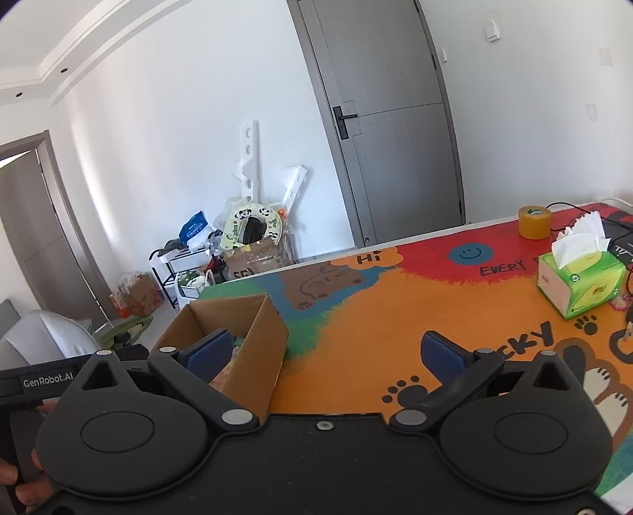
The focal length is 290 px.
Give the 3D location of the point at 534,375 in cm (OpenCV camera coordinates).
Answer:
(6.0, 3.2, 6.5)

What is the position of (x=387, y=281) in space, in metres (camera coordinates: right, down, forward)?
(0.115, 0.035, 0.539)

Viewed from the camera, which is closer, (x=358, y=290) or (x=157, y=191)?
(x=358, y=290)

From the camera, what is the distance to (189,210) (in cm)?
208.6

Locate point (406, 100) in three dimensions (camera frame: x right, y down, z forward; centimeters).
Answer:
(52.6, -105.8, 168.0)

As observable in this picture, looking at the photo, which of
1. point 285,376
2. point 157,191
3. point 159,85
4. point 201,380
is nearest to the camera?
point 201,380

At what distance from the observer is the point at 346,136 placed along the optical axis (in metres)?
1.818

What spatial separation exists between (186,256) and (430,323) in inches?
81.30

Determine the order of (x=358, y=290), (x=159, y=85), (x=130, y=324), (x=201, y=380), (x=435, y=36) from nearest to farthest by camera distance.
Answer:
(x=201, y=380) → (x=358, y=290) → (x=435, y=36) → (x=159, y=85) → (x=130, y=324)

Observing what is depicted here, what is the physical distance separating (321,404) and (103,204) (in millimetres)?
2739

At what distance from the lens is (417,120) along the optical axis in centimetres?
173.8

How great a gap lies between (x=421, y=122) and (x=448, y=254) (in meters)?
1.541

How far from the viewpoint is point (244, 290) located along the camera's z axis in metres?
0.660

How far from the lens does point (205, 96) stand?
5.571 ft

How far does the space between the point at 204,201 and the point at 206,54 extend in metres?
1.101

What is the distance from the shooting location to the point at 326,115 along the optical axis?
175.9cm

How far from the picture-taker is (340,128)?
179.5cm

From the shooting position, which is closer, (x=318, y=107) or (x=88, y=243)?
(x=318, y=107)

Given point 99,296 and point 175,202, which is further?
point 99,296

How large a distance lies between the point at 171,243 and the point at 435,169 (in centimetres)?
204.8

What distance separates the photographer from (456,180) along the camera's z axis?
1900mm

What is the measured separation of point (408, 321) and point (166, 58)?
7.583 ft

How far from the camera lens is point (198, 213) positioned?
2058 mm
